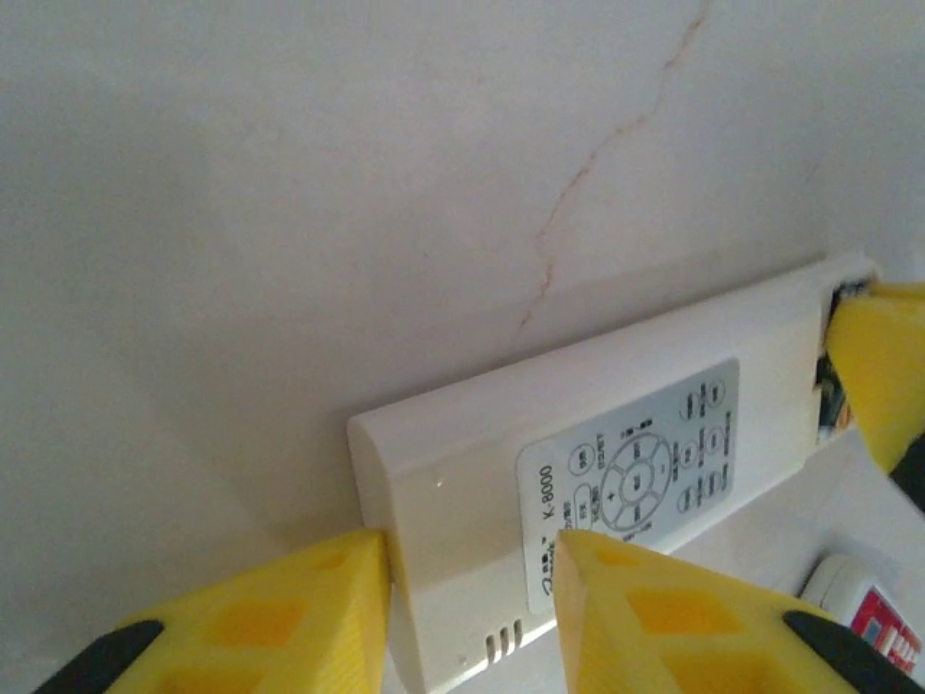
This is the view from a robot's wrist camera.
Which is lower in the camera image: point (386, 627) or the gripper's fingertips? Point (386, 627).
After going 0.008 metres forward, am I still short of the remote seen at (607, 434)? Yep.
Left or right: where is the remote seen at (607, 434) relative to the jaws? Right.
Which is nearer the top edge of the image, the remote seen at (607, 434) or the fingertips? The remote seen at (607, 434).
